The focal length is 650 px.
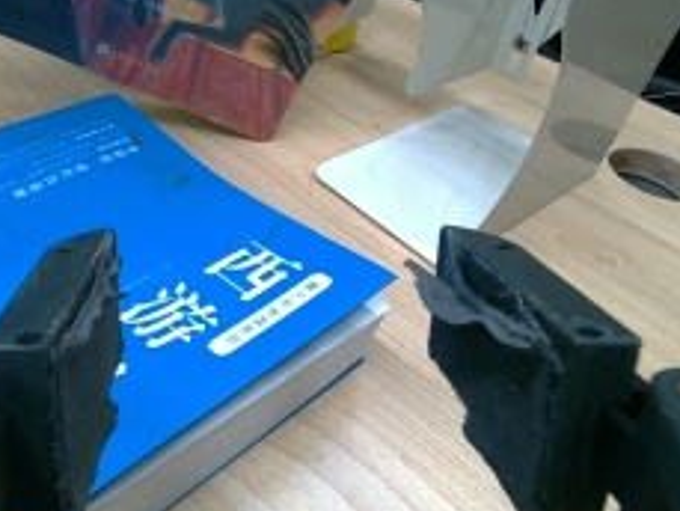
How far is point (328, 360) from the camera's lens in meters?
0.21

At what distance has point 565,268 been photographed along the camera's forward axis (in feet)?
1.01

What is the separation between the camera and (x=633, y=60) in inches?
11.90

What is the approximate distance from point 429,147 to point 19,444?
1.032 ft

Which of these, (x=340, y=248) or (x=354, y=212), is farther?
(x=354, y=212)

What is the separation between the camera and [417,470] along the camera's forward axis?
21.6 centimetres

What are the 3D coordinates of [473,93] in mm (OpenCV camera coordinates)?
(82, -102, 422)

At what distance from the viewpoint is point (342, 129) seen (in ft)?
1.19

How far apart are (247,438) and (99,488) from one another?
0.06 m

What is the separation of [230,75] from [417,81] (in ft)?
0.35

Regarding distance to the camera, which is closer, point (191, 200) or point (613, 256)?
point (191, 200)

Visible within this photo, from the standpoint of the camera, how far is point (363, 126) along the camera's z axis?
36.7 centimetres

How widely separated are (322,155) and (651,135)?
212 millimetres

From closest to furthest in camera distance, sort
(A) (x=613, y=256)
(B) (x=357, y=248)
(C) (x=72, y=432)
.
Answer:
1. (C) (x=72, y=432)
2. (B) (x=357, y=248)
3. (A) (x=613, y=256)

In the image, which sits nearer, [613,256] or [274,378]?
[274,378]

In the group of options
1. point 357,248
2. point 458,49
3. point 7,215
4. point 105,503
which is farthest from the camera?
point 458,49

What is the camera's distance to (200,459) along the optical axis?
180mm

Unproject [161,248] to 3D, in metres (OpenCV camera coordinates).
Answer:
(-0.061, -0.002, 0.216)

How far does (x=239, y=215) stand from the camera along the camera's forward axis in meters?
0.23

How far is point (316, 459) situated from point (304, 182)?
0.482 feet

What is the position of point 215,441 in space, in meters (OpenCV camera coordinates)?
(-0.035, 0.052, 0.179)

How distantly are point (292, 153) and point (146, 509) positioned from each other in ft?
0.67

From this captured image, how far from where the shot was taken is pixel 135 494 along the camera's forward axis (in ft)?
0.53
